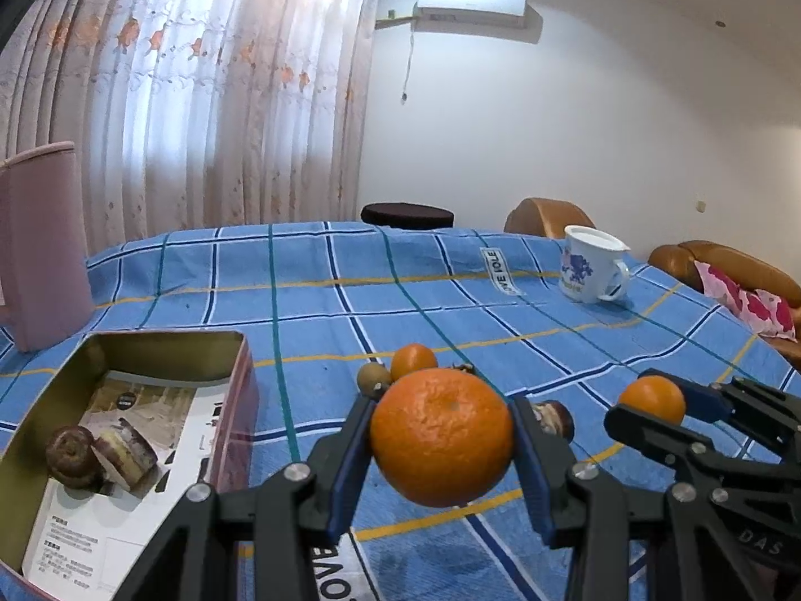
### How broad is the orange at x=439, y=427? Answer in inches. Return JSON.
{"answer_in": 1.7}

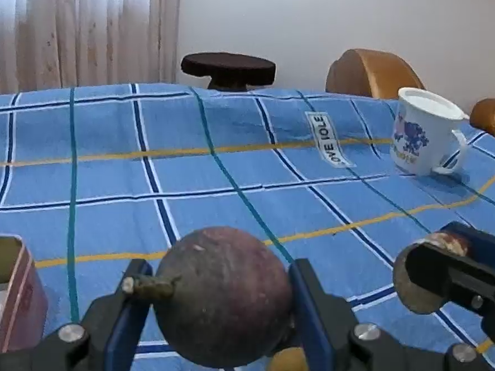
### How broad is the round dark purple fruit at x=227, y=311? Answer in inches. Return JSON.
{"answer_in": 1.7}

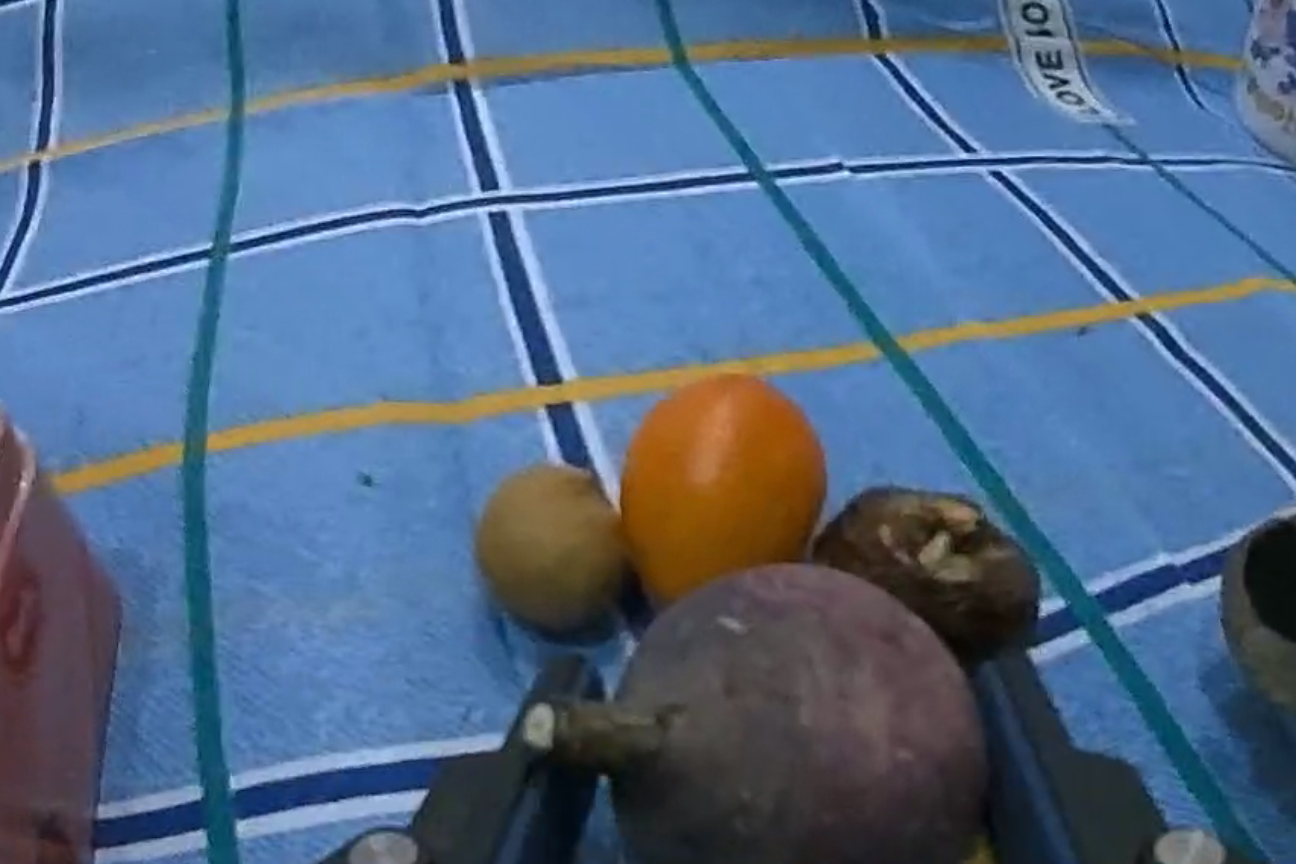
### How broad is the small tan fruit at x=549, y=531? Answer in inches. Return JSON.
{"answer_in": 0.9}

